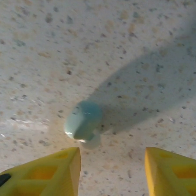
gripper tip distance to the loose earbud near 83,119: 28 millimeters
